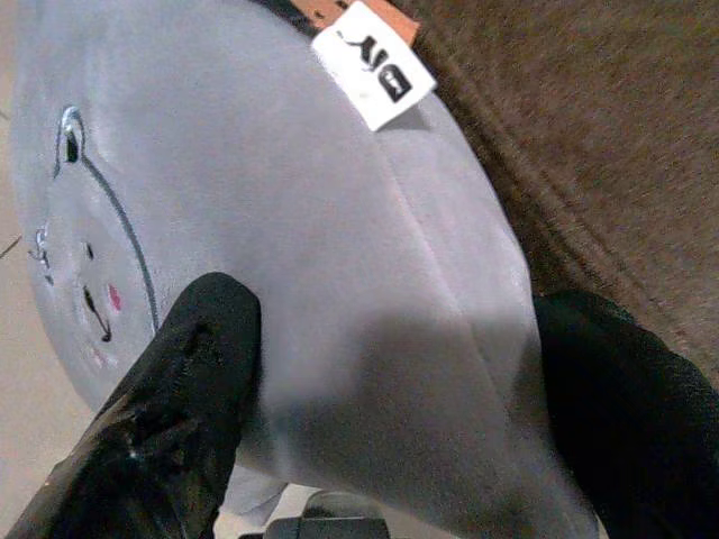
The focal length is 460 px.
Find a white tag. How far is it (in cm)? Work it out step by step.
Position in the image: (361, 51)
Opposite edges: (336, 20), (406, 109)
Size in the image = sqrt((406 - 336)**2 + (109 - 20)**2) = 113 px
True size ~ 2.1 cm
Depth = focal length * true size / size in the image = 460 * 2.1 / 113 = 8.5 cm
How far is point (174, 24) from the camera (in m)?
0.10
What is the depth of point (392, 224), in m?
0.08
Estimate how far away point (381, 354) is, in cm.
8.0
